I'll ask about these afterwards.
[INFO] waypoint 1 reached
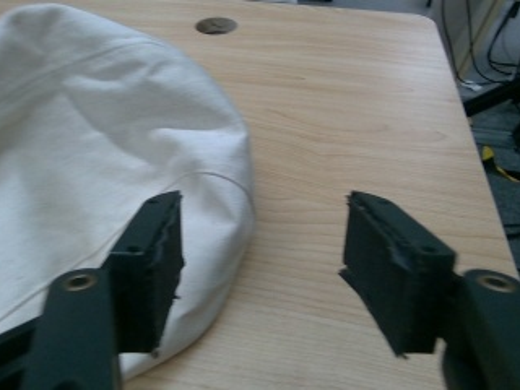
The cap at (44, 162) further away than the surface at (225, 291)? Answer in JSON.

{"value": true}

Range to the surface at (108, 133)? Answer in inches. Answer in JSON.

{"value_in": 9.0}

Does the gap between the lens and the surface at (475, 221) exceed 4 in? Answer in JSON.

{"value": true}

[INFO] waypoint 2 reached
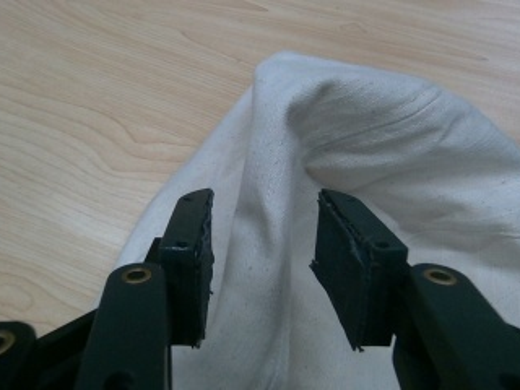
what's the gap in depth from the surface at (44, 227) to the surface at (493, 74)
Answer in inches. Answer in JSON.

{"value_in": 2.5}

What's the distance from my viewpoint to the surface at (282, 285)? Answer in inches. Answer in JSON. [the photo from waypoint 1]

{"value_in": 7.4}

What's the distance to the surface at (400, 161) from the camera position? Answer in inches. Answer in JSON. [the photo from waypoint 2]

{"value_in": 6.2}

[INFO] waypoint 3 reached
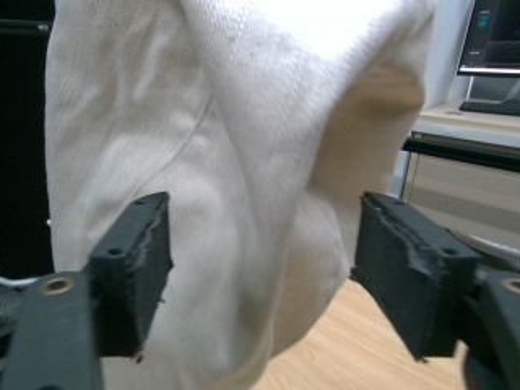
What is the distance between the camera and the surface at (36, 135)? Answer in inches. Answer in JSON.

{"value_in": 42.8}

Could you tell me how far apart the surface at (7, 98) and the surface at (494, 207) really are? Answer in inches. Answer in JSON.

{"value_in": 66.7}

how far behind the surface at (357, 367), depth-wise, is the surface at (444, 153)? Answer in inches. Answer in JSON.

{"value_in": 26.1}

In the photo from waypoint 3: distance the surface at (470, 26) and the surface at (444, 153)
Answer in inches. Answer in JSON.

{"value_in": 29.9}

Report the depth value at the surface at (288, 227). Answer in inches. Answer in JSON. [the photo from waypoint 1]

{"value_in": 8.5}

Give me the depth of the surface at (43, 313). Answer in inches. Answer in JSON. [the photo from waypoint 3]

{"value_in": 2.3}

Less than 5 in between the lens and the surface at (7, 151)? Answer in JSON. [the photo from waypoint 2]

{"value": false}

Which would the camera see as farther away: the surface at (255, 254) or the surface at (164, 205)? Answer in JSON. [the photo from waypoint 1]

{"value": "surface at (255, 254)"}

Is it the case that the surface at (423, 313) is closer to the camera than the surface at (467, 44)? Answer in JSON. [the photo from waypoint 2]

{"value": true}

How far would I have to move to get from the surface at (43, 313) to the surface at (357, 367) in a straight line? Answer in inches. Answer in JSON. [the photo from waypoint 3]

{"value_in": 17.8}

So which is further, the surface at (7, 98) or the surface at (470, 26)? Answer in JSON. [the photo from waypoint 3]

{"value": "surface at (470, 26)"}

